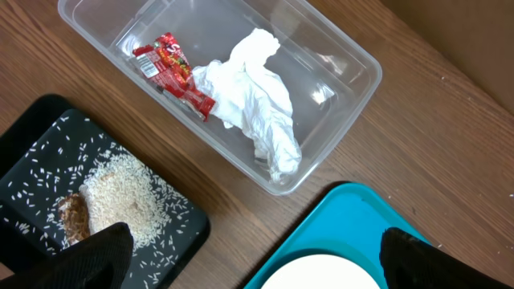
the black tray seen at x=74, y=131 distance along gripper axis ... 25.2 centimeters
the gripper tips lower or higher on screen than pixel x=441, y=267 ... higher
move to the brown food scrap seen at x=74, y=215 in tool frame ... 23.0 centimeters left, 14.9 centimeters down and 18.0 centimeters forward
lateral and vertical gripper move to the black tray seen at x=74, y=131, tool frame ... 25.0 centimeters left and 6.5 centimeters down
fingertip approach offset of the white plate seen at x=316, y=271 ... 17.5 centimeters
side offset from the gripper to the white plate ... 8.1 centimeters right
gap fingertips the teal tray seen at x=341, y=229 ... 31.3 centimeters
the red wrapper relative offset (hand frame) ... 13.0 centimeters left, 2.2 centimeters up and 29.3 centimeters forward
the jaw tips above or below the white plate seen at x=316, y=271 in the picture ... above
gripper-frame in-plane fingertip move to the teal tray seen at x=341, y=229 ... 11.9 centimeters right and 19.9 centimeters down
